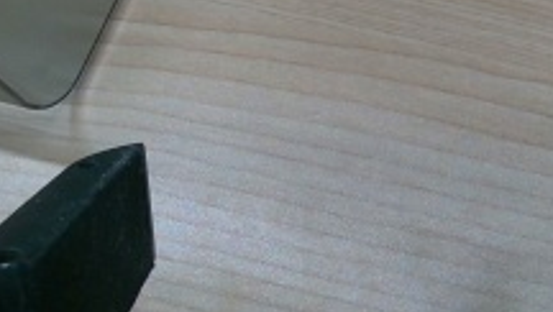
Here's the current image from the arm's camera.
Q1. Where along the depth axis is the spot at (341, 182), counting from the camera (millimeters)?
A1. 142 millimetres

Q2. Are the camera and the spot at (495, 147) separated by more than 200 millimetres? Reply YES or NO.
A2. NO

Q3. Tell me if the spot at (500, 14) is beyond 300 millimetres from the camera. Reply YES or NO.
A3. NO

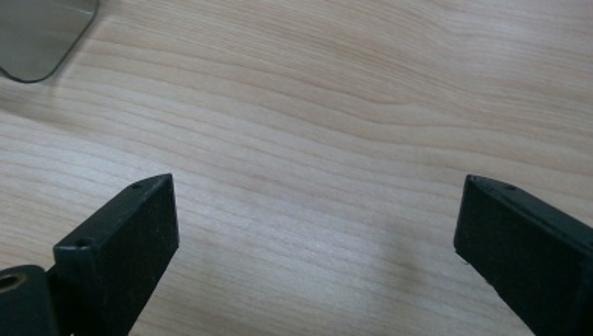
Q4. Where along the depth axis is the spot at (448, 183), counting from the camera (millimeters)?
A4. 129 millimetres

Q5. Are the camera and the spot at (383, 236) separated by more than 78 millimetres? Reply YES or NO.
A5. YES

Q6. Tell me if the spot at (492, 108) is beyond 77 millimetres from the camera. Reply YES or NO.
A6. YES

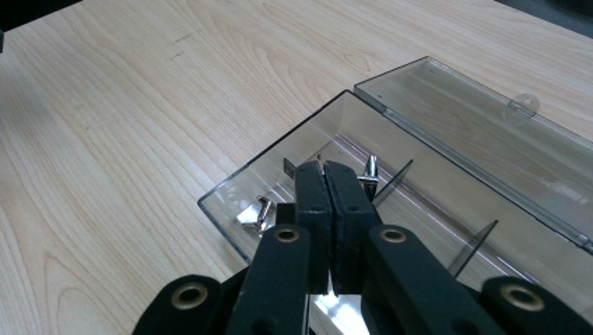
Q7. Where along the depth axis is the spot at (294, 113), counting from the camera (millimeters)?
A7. 255 millimetres

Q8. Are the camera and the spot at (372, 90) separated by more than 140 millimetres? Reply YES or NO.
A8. YES

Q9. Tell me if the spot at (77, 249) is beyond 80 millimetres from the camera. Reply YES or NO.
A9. YES

